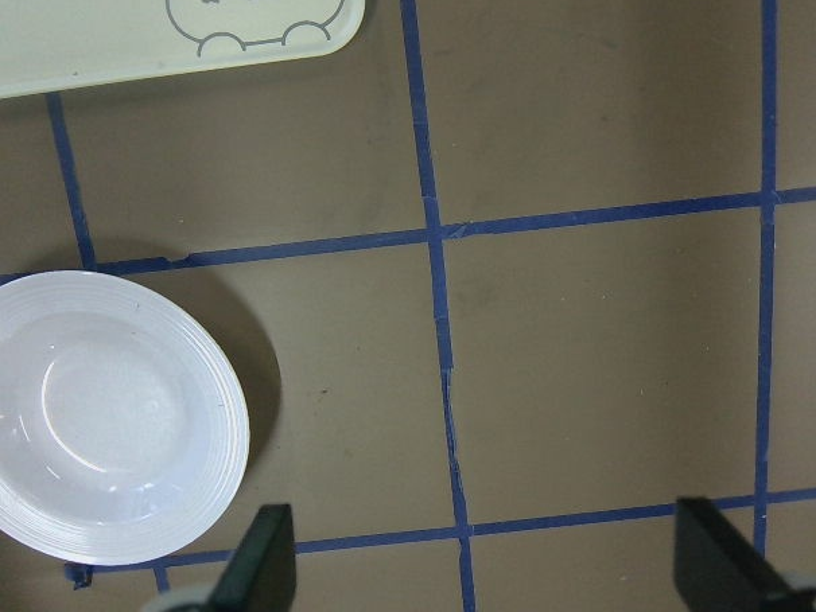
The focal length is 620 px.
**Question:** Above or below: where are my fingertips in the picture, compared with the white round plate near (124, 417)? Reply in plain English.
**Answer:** The fingertips appear below the white round plate near (124, 417) in the picture.

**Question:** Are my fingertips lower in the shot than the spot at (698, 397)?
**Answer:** Yes.

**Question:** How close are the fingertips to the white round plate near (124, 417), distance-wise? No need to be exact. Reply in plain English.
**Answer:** The Euclidean distance from the gripper fingertips to the white round plate near (124, 417) is 16 in.

